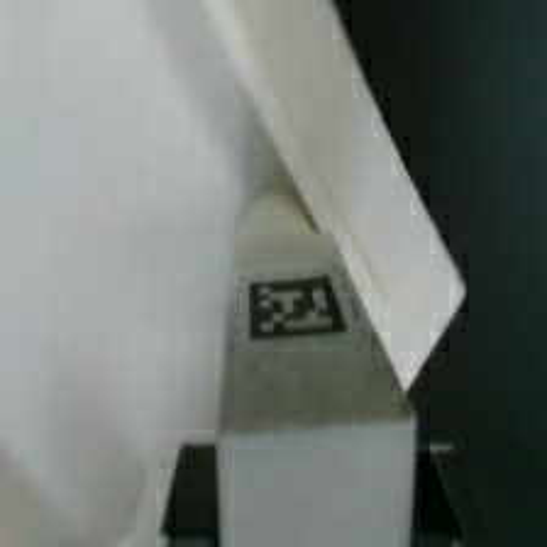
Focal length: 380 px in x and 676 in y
- For the log: distance between pixel column 262, row 54 and the white slab located at column 362, row 196, in m? A rough figure will do.
- Approx. 0.04 m
- I'd like the distance from the camera to the white slab located at column 362, row 196. Measure in m. A rough figure will do.
- Approx. 0.13 m
- Estimate how far from the lens pixel column 457, row 50 is. Measure in m. A rough figure will do.
- Approx. 0.15 m
- Depth of pixel column 501, row 98 from the viewer, in m? A rough figure will do.
- Approx. 0.15 m
- Pixel column 79, row 406 — depth, in m? A rough figure will do.
- Approx. 0.15 m
- Work out how far pixel column 496, row 289 is from the camera's viewpoint. Measure in m. A rough figure will do.
- Approx. 0.17 m
- Which one is more distant from the lens: pixel column 262, row 54 or pixel column 59, row 438?
- Pixel column 59, row 438
- depth from camera for pixel column 40, row 450
Measure in m. A rough figure will do.
- Approx. 0.16 m
